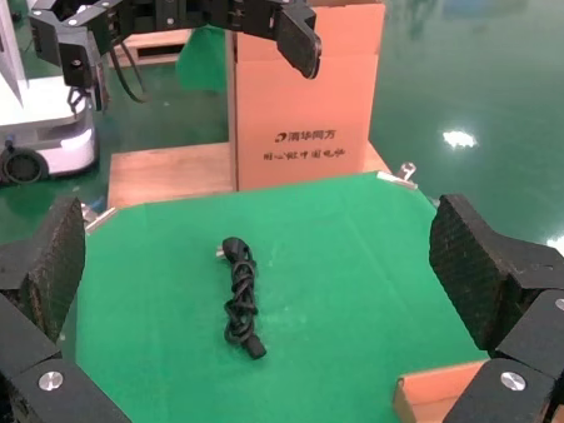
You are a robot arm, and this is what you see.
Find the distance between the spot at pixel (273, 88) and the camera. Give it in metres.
around 1.47m

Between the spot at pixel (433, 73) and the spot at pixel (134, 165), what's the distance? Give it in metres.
around 1.51m

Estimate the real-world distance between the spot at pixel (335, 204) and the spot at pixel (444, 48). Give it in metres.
around 2.29m

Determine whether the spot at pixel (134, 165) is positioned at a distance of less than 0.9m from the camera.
no

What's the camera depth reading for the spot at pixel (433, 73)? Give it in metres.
around 2.67m

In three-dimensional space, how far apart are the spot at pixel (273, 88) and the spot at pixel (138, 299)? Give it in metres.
around 0.86m

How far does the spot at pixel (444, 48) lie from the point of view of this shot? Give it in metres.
around 2.94m

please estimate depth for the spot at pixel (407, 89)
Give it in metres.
around 2.55m

